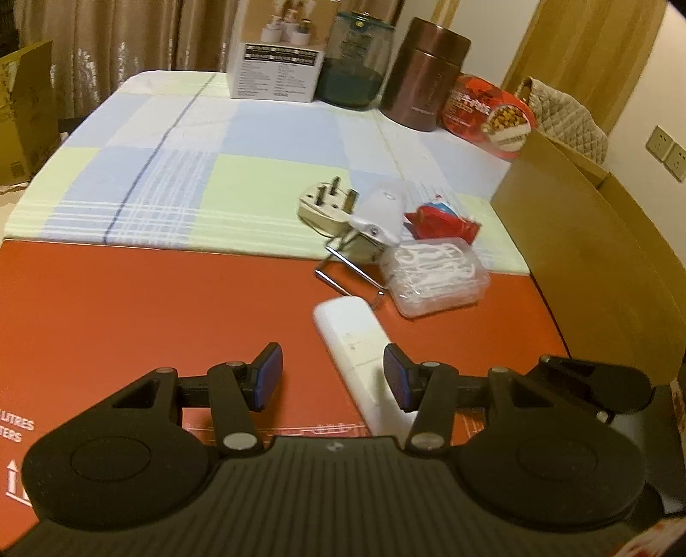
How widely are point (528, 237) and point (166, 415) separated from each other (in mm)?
385

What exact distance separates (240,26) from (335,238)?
1.132ft

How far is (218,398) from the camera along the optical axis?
79 millimetres

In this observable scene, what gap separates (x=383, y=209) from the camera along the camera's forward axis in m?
0.246

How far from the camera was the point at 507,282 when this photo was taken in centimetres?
30.3

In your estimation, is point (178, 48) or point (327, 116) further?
point (178, 48)

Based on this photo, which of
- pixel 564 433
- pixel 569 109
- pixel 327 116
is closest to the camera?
pixel 564 433

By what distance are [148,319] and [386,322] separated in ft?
0.550

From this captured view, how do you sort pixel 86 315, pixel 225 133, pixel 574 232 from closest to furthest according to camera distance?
pixel 86 315 < pixel 574 232 < pixel 225 133

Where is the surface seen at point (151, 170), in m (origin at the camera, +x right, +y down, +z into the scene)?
(-0.183, -0.101, 0.271)

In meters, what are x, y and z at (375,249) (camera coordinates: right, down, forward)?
(0.035, -0.019, 0.276)

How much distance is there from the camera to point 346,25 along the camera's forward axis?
0.378 metres

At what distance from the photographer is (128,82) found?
39.3 centimetres

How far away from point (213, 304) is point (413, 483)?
0.601 feet

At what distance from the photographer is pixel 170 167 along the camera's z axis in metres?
0.282

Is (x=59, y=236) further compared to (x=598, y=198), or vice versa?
(x=598, y=198)

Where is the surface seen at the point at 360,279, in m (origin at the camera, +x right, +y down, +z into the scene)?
(0.021, 0.006, 0.256)

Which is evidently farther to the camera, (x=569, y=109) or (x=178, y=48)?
(x=178, y=48)

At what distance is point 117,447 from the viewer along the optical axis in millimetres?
49

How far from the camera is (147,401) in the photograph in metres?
0.077

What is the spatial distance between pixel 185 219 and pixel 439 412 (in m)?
0.241

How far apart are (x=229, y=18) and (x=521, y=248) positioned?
4.263ft

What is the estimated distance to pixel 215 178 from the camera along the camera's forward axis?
0.286 metres
